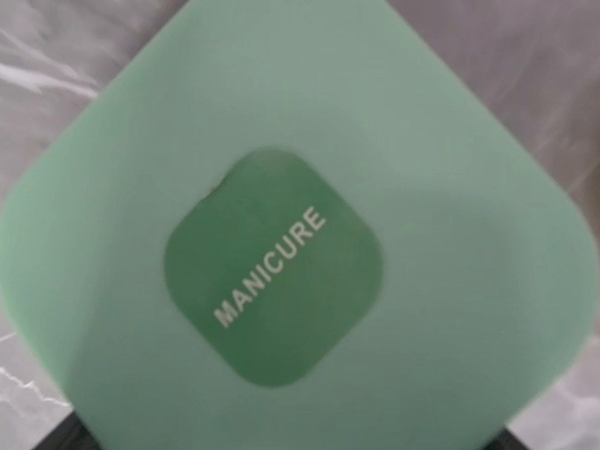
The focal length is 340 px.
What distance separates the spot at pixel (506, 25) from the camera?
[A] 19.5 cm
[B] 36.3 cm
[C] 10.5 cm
[C]
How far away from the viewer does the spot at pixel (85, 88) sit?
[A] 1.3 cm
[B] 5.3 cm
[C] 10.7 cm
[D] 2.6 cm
[C]
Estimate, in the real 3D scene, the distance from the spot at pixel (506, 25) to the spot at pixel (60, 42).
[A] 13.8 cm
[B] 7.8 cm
[A]
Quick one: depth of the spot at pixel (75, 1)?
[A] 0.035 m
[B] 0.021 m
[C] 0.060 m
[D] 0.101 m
[D]
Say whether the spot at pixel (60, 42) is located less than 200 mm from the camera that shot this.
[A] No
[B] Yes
[B]
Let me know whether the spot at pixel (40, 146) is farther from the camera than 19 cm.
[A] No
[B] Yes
[A]
